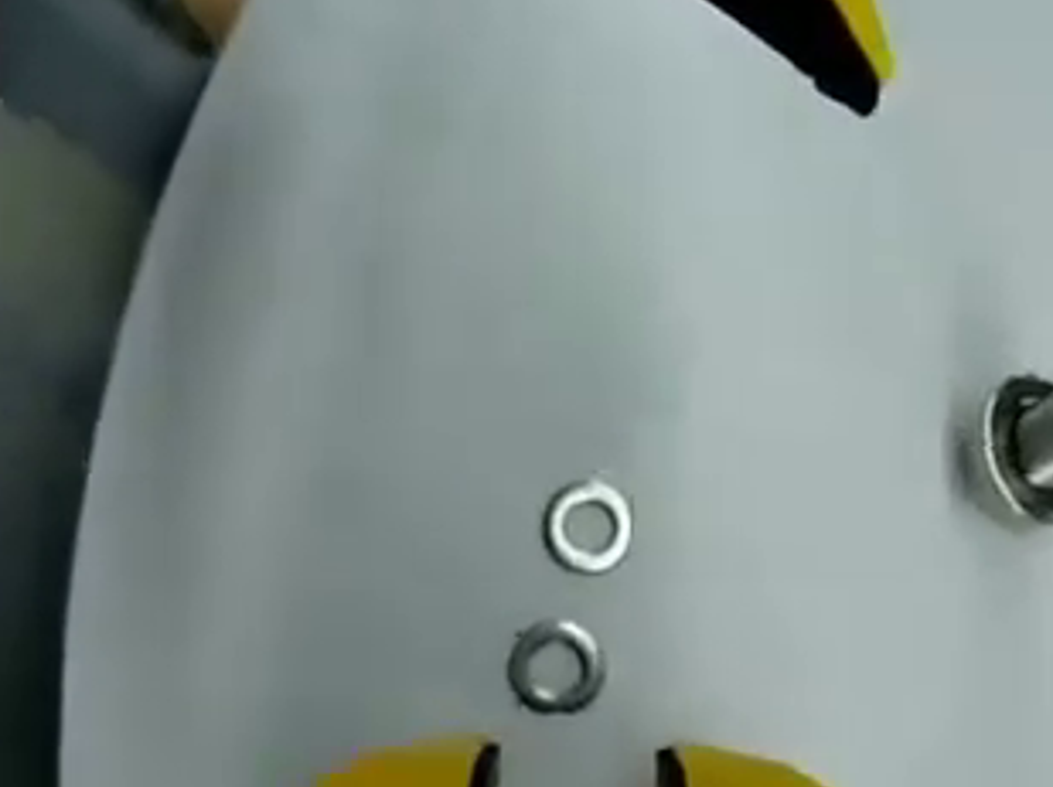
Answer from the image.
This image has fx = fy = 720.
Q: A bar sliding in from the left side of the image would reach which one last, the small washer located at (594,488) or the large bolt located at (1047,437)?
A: the large bolt
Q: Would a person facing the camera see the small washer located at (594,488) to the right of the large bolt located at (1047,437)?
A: yes
